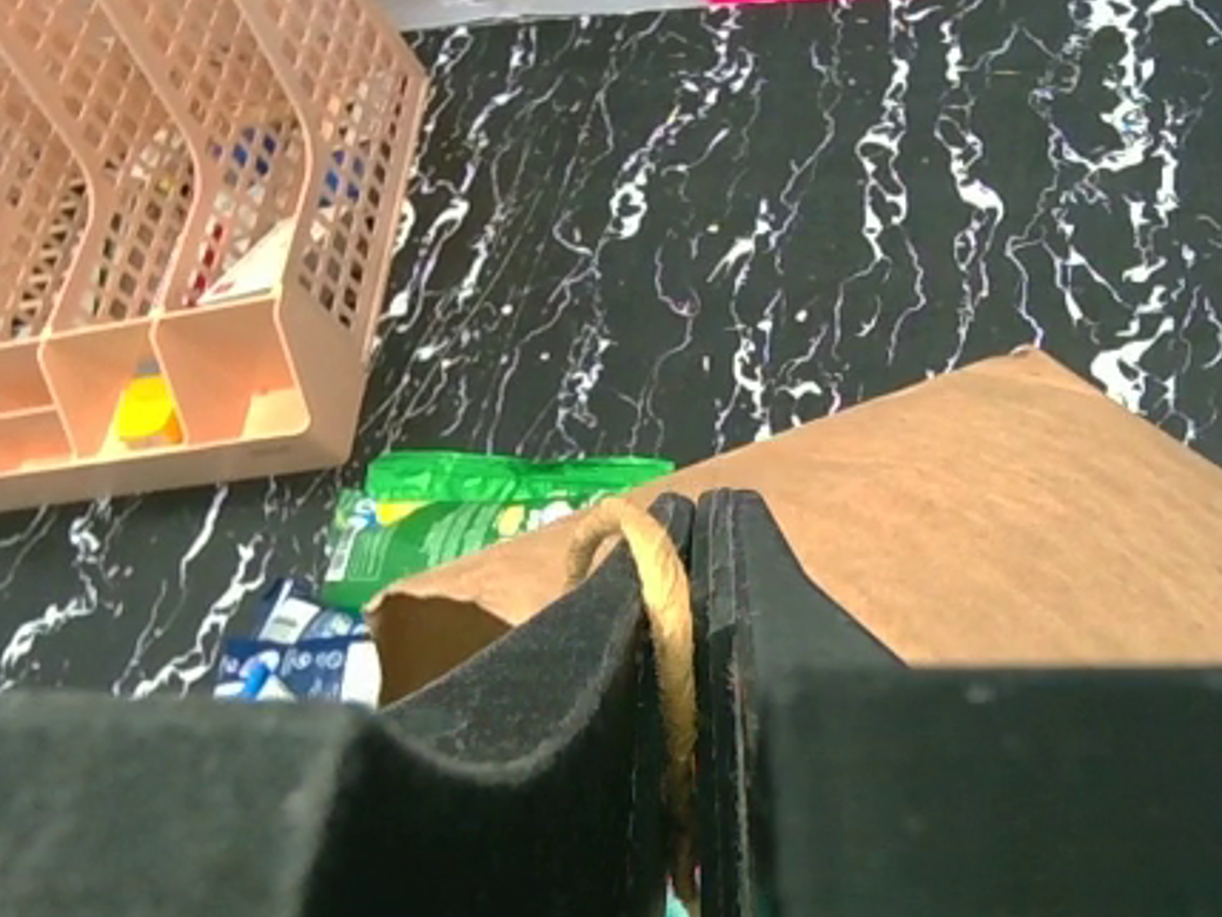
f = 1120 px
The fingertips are 37 centimetres off the tabletop.
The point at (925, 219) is 0 centimetres above the tabletop.
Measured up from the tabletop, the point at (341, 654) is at 7 centimetres.
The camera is 50 centimetres above the tabletop.
